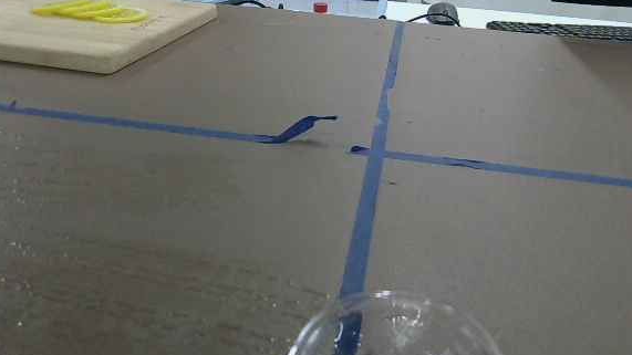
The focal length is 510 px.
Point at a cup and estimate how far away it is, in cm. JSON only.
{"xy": [381, 343], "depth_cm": 19.7}
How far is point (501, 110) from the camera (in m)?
0.44
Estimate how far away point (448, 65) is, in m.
0.54
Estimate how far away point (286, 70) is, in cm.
49.1
